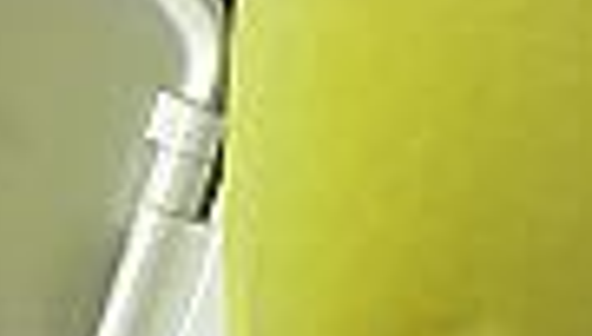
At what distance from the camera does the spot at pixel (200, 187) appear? 22.5cm
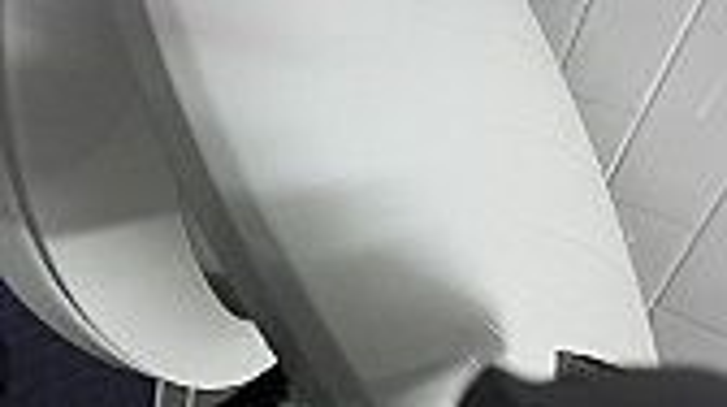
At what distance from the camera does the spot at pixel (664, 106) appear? 32.1cm
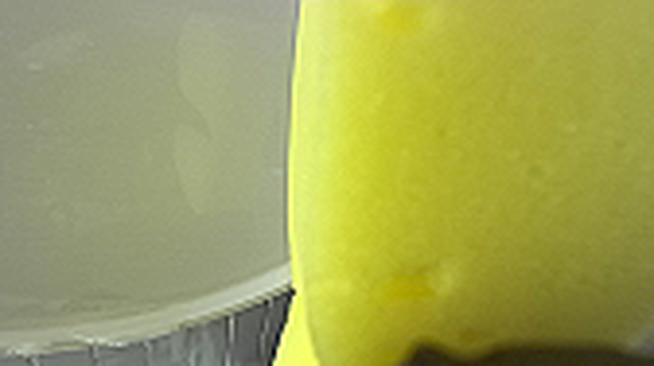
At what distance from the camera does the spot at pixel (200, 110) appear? 24.1cm
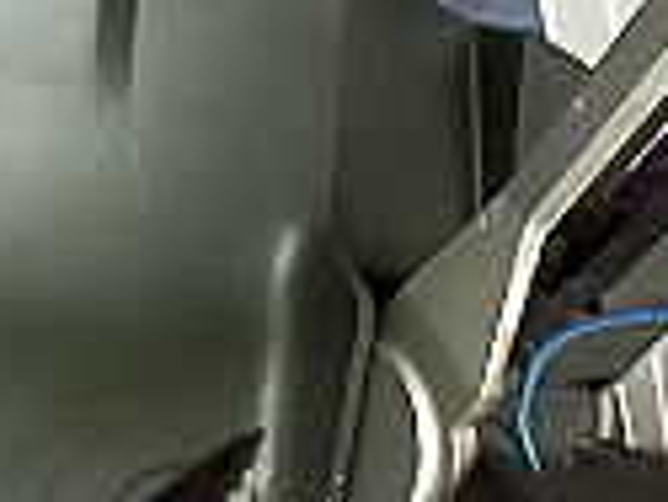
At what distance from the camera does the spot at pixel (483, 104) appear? 44.5cm
